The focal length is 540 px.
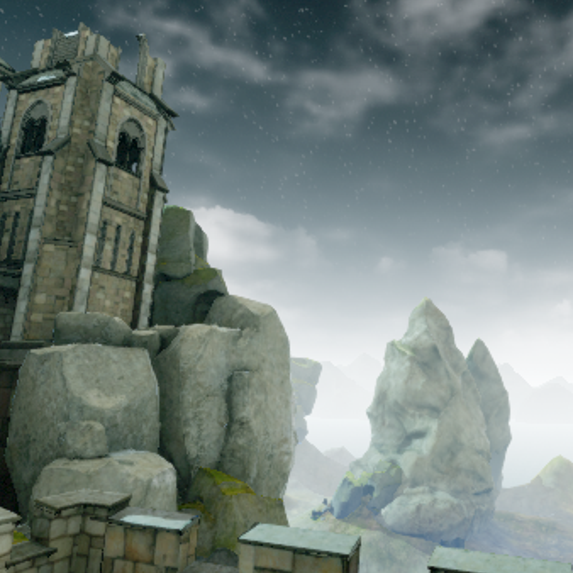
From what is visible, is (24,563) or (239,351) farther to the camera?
(239,351)

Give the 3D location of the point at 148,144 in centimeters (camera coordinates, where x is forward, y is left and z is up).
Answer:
(3194, 761, 817)

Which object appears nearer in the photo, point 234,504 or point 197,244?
point 234,504

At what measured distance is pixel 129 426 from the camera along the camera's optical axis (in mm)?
23976

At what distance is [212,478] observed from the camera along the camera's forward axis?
25239 millimetres

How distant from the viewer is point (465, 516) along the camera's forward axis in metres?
59.5

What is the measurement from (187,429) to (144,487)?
17.9 ft

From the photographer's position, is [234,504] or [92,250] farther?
[92,250]

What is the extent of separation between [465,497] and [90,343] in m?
52.0

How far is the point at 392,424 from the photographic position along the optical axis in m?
73.4

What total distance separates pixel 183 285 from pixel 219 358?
23.9 feet

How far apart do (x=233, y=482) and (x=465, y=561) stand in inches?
677

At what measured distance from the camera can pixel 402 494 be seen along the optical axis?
62.7 m

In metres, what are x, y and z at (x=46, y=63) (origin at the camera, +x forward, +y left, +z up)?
(31.39, 12.92, 12.40)

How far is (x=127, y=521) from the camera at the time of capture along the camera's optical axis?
12.6 m

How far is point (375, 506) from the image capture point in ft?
206

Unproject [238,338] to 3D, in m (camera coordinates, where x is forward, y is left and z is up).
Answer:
(30.04, 2.33, -2.68)

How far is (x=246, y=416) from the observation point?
1103 inches

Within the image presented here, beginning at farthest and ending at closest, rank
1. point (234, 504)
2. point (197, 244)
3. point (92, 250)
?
point (197, 244) → point (92, 250) → point (234, 504)

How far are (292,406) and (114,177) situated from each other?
1578 cm

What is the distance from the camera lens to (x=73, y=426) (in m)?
22.6

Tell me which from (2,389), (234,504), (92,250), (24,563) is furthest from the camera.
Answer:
(92,250)

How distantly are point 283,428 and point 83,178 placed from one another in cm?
1654
